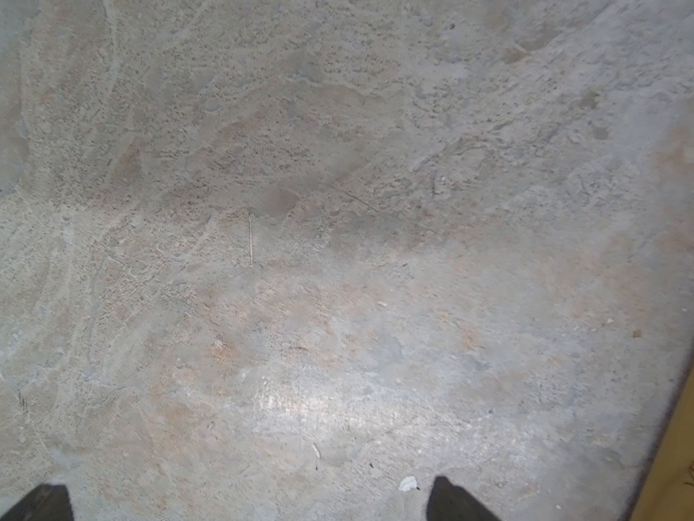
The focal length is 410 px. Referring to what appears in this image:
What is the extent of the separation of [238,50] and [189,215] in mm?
72

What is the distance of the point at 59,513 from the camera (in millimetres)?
77

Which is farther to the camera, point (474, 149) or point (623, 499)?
point (623, 499)

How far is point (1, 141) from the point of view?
0.17m

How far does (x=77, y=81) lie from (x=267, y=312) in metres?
0.14

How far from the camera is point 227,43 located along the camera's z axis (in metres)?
0.17

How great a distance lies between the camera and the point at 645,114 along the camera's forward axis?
0.19m

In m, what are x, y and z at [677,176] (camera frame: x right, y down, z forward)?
(0.124, -0.031, 0.194)

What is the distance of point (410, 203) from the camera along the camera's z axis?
0.621 ft

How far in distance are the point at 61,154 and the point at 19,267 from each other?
60mm

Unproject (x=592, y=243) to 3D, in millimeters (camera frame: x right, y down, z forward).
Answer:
(97, -7, 197)

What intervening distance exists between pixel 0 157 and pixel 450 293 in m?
0.22

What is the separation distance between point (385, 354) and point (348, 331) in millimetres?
19

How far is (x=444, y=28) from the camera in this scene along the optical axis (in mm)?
179

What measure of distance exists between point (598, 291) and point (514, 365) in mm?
44

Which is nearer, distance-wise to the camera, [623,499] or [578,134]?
[578,134]

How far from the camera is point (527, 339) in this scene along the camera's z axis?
20.2 cm

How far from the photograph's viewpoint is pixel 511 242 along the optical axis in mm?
195

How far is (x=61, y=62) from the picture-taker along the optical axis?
168mm

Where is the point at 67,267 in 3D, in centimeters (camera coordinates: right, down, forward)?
(-14.0, 0.4, 18.2)
